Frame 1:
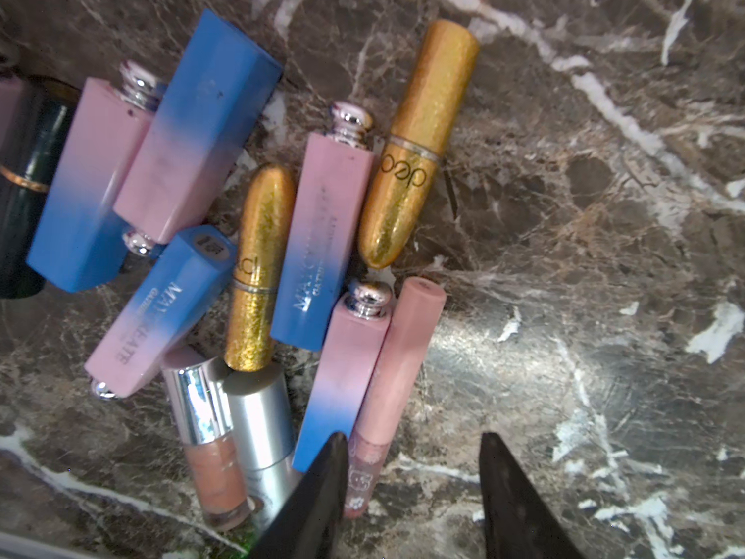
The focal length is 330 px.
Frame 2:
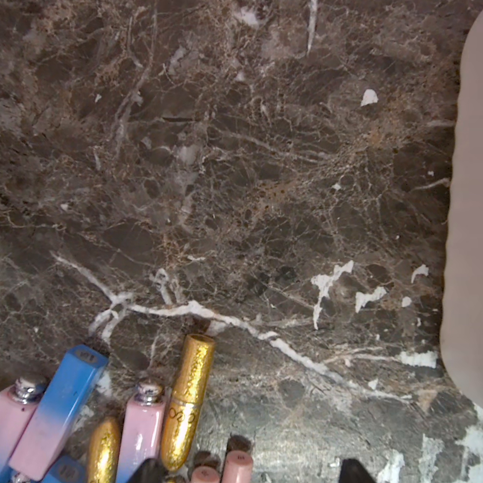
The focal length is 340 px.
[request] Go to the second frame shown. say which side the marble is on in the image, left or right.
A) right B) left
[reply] B) left
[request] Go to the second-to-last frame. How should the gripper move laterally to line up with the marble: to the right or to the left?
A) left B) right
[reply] B) right
